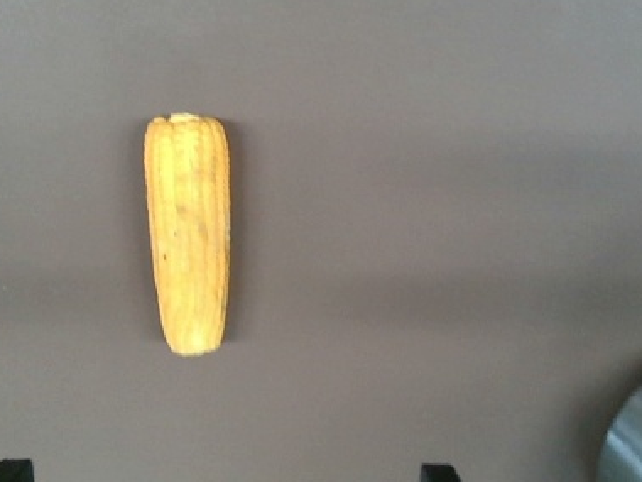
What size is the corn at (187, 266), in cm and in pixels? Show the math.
True size: about 15.5 cm
Edges: (187, 114), (187, 356)
Size in pixels = 356 - 114 = 242 px
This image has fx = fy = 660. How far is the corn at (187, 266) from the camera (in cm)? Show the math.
Distance = focal length * true size / size in pixels = 660 * 15.5 / 242 = 42.3 cm
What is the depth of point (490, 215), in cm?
43.7
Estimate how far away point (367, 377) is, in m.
0.47
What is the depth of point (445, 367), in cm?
47.1
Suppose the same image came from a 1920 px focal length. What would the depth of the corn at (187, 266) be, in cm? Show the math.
Distance = focal length * true size / size in pixels = 1920 * 15.5 / 242 = 123.0 cm
